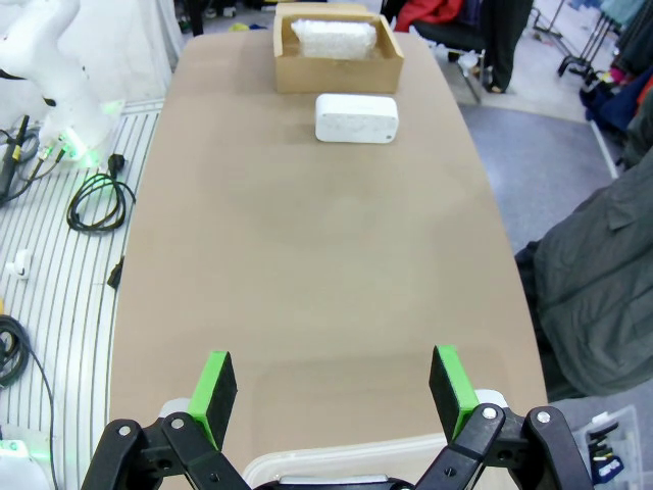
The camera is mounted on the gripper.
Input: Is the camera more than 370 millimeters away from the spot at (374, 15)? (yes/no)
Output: yes
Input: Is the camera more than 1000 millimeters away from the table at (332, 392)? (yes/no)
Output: no
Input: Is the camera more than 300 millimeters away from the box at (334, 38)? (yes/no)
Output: yes
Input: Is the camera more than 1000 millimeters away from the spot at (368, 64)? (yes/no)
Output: no
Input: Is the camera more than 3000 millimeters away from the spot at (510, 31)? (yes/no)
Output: no
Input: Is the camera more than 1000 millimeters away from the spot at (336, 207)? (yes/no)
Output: no
